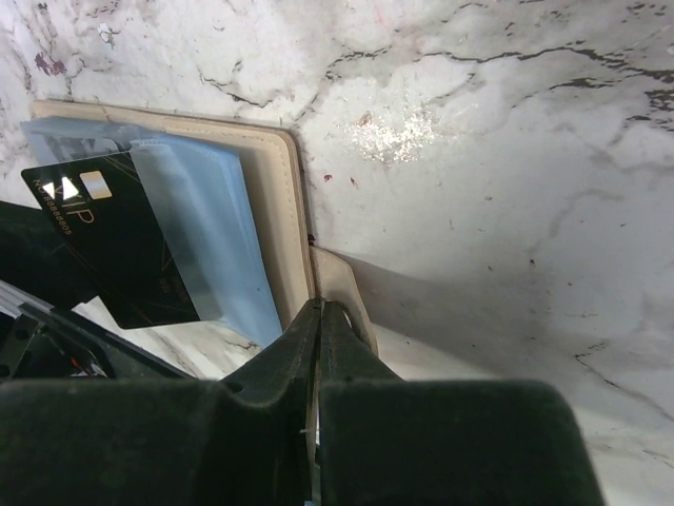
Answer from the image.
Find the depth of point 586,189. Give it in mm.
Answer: 86 millimeters
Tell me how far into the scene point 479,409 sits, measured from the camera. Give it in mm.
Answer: 32 millimeters
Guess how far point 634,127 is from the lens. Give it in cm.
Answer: 7.6 centimeters
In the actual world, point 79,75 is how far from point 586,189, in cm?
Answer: 19.3 centimeters
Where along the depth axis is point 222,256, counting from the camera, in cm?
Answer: 16.0 centimeters
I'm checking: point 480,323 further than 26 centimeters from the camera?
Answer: no
